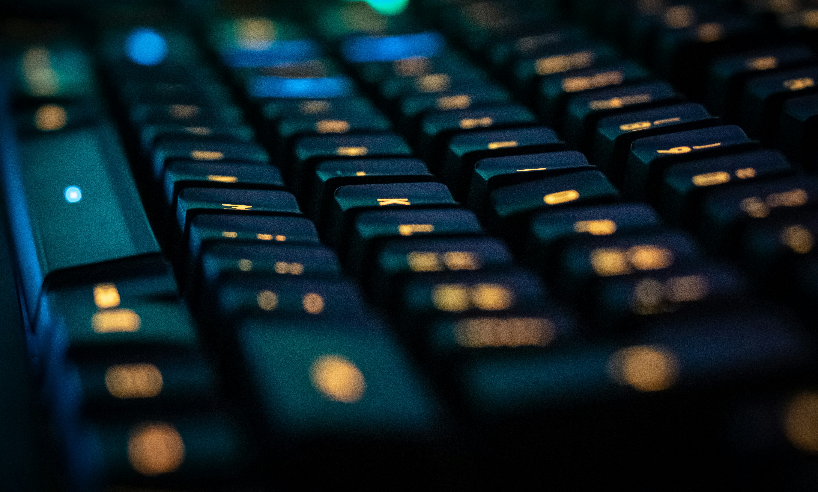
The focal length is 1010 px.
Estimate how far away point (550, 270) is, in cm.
11.5
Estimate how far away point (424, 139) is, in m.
0.143
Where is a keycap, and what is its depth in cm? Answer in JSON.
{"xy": [622, 382], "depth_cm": 9.9}
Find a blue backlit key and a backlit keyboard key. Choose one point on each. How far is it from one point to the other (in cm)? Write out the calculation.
Blue backlit key: pixel (491, 148), depth ≈ 13.4 cm
Backlit keyboard key: pixel (676, 153), depth ≈ 12.4 cm
Gap across the image ≈ 2.2 cm
Depth gap = 13.4 - 12.4 = 1.0 cm
Distance = √(gap across the image² + depth gap²) = √(2.2² + 1.0²) = 2.4 cm
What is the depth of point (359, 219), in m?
0.121
